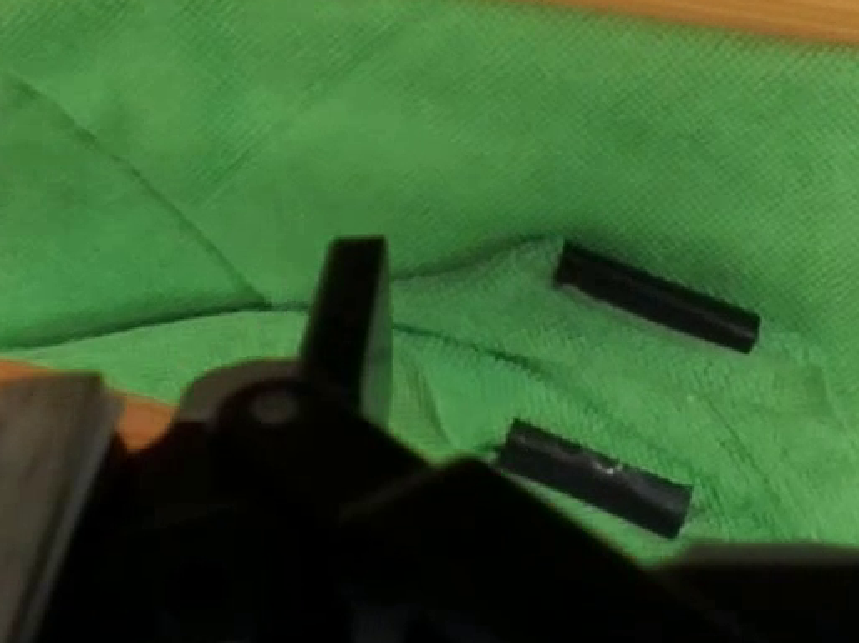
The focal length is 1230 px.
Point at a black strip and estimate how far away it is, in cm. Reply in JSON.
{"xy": [614, 281], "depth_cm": 28.1}
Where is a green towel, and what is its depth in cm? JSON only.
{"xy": [241, 111], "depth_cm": 29.0}
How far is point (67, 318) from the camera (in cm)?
30.5
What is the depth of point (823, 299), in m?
0.280
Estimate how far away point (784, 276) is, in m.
0.281
